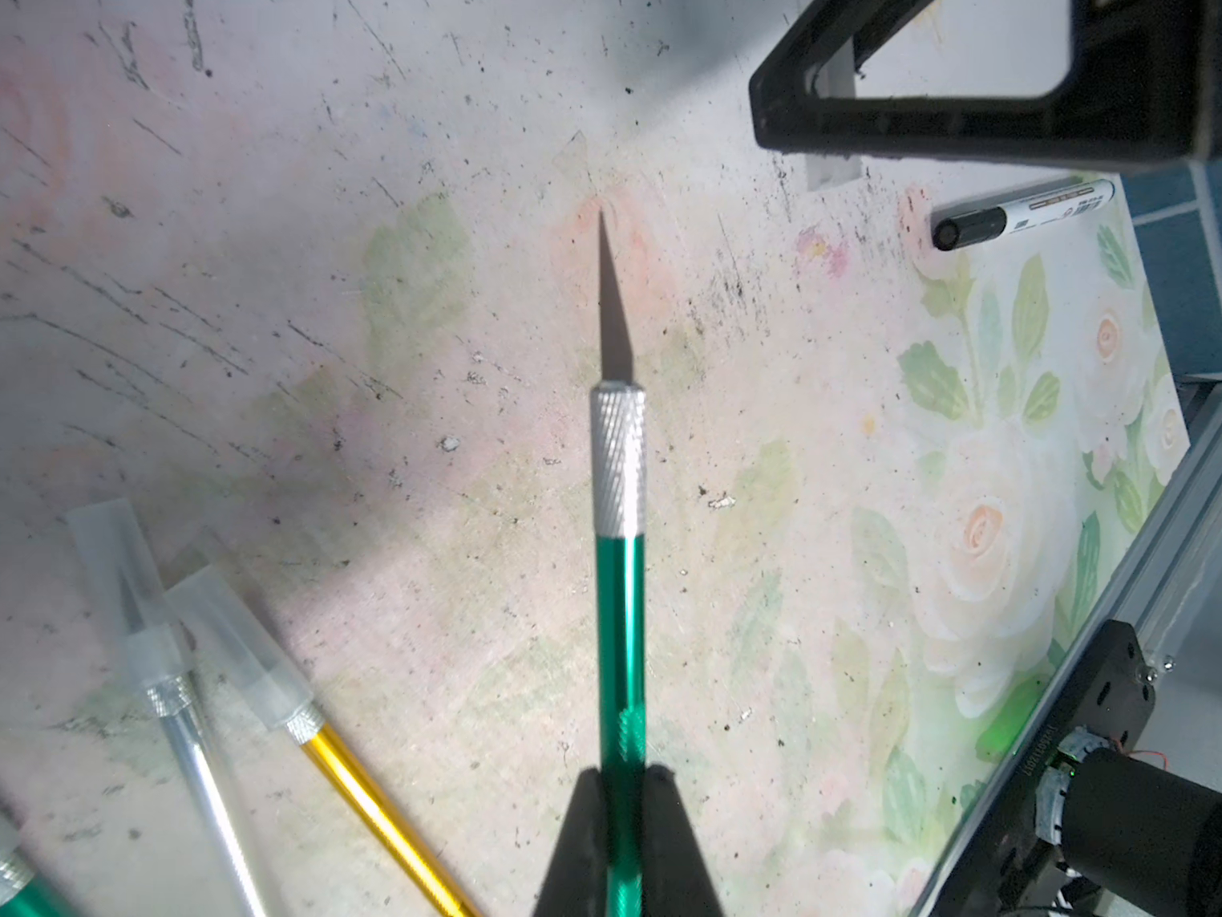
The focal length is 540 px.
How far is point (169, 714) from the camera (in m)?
0.127
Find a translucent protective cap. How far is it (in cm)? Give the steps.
Pixel: (210, 607)
Endpoints: (184, 580), (294, 715)
Apparent span = √((294 − 184)² + (715 − 580)²) = 174 px
True span ≈ 4.0 cm
Distance = focal length × true span / apparent span = 540 × 4.0 / 174 = 12.4 cm
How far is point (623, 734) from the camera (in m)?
0.086
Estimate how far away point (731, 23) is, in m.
0.187
